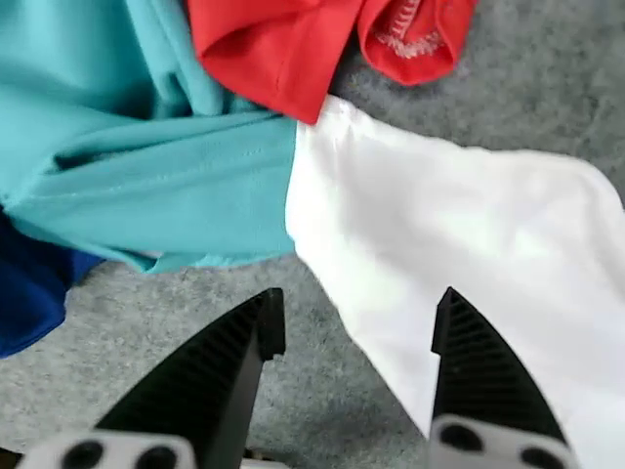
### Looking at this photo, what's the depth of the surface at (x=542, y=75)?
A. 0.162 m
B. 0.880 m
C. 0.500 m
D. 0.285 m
A. 0.162 m

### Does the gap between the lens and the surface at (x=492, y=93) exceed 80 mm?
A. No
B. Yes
B. Yes

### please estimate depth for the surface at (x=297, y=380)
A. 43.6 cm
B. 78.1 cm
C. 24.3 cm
C. 24.3 cm

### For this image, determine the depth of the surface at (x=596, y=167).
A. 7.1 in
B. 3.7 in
A. 7.1 in

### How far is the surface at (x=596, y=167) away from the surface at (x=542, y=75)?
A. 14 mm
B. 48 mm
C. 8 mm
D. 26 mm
B. 48 mm

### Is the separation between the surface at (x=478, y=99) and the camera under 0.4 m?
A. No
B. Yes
B. Yes

